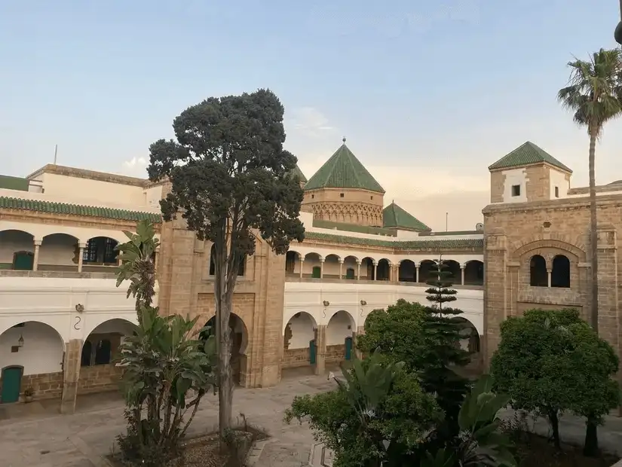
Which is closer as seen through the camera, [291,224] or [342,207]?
[291,224]

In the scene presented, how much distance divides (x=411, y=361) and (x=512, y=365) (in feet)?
10.9

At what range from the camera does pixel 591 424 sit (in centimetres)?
1490

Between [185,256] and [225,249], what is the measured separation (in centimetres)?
513

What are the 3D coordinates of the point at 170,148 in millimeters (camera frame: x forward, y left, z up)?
(15023, 4551, 2738)

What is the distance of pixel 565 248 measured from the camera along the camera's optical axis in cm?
2261

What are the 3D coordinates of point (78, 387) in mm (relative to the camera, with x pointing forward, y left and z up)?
(20203, 10114, -6693)

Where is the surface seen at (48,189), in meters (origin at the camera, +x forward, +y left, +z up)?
(21.48, 12.11, 2.04)

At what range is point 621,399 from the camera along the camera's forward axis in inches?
586

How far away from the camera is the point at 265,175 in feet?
47.7

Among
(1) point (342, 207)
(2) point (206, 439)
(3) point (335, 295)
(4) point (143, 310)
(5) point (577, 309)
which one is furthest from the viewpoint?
(1) point (342, 207)

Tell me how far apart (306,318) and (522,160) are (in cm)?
1567

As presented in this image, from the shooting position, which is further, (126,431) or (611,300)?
(611,300)

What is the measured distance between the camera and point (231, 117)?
14.8 meters

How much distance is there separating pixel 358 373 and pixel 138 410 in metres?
6.45

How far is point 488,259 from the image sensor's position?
82.0 feet

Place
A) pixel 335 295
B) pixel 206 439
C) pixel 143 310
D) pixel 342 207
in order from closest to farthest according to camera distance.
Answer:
pixel 143 310
pixel 206 439
pixel 335 295
pixel 342 207

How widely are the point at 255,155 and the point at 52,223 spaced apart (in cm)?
872

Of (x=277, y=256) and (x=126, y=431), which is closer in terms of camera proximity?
(x=126, y=431)

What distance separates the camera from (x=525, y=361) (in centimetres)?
1534

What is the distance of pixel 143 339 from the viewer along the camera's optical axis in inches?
492

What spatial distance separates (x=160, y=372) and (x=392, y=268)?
20437mm

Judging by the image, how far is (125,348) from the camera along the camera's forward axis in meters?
12.4
